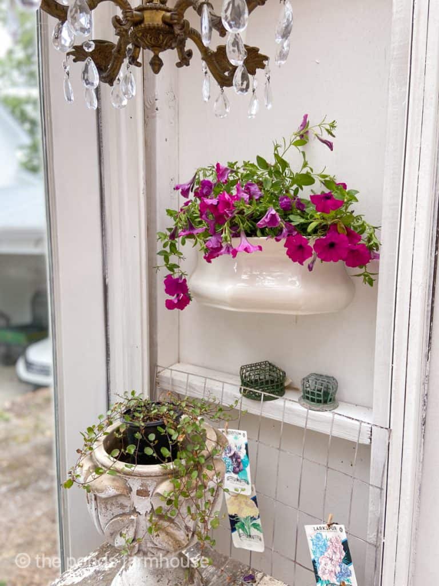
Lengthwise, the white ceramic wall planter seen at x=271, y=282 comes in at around 28.3 cm.
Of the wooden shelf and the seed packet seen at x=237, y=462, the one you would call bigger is the wooden shelf.
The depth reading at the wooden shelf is 130.0 cm.
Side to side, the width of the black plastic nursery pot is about 10.8 cm.
